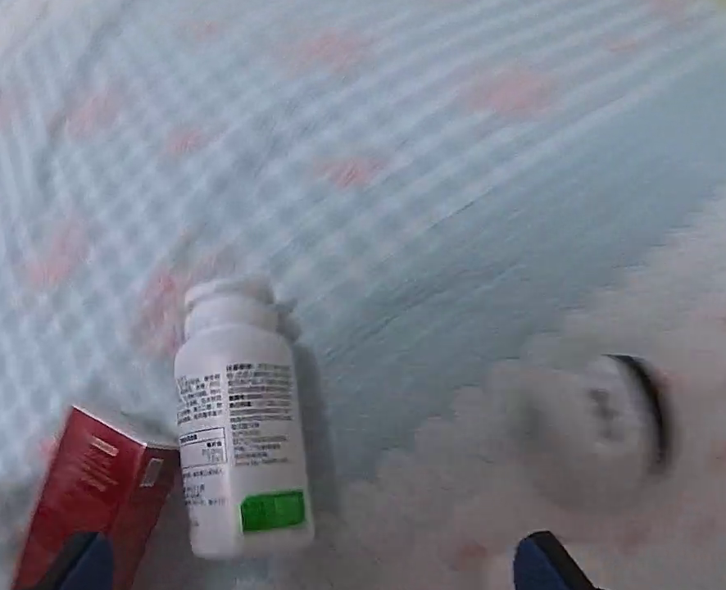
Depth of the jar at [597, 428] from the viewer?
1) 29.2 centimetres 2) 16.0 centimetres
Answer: 2
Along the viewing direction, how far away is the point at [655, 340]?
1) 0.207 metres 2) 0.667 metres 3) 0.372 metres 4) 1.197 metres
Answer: 1
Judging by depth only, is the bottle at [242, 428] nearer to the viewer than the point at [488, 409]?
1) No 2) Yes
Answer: 2
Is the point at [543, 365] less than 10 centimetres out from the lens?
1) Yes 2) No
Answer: 2
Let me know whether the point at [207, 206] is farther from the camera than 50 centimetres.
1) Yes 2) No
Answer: 2
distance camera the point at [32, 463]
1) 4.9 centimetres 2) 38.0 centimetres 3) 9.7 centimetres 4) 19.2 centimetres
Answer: 4
